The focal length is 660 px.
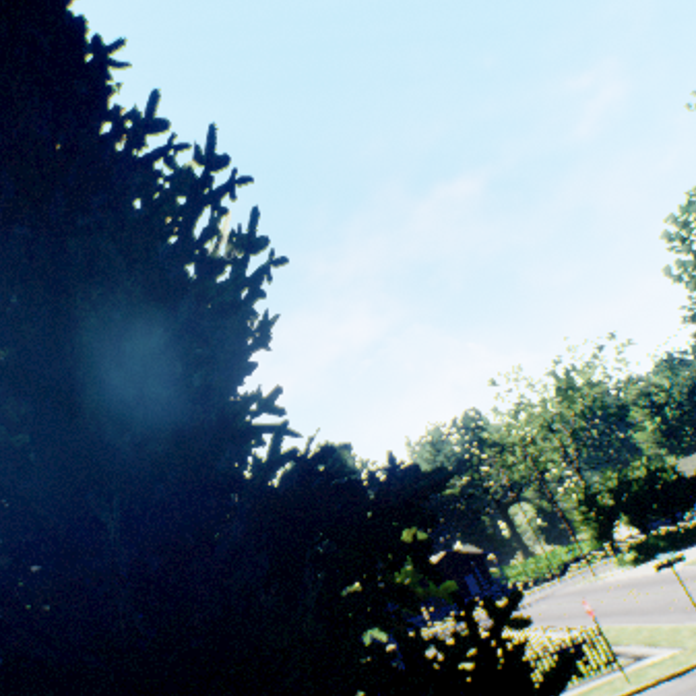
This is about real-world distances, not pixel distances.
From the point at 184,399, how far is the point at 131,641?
7.94 ft

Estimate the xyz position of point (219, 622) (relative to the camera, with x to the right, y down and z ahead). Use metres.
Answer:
(-0.97, 2.03, 4.72)

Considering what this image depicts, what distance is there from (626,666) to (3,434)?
858 inches

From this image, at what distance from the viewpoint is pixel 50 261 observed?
552cm

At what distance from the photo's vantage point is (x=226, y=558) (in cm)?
529

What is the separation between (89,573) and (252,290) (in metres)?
3.29

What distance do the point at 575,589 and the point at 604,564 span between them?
15.4 meters

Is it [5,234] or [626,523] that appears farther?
[626,523]

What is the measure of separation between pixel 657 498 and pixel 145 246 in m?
57.6

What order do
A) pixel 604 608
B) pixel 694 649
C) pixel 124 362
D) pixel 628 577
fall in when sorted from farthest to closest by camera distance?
pixel 628 577, pixel 604 608, pixel 694 649, pixel 124 362

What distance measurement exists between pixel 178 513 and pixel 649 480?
5813 cm

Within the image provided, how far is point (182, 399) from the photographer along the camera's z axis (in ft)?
18.4

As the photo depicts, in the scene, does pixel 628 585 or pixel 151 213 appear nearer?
pixel 151 213

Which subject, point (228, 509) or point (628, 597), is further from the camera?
point (628, 597)

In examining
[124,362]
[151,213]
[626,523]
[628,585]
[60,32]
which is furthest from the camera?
[626,523]

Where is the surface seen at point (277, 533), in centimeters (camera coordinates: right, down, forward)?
(-67, 167, 586)

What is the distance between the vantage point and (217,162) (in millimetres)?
7694

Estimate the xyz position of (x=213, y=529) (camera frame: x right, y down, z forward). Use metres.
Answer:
(-1.30, 1.72, 6.06)

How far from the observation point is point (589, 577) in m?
57.1

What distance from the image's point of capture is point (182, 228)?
743cm

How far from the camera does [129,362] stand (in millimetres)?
5526

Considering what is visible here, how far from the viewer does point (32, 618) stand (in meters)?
4.86

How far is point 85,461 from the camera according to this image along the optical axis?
517 cm
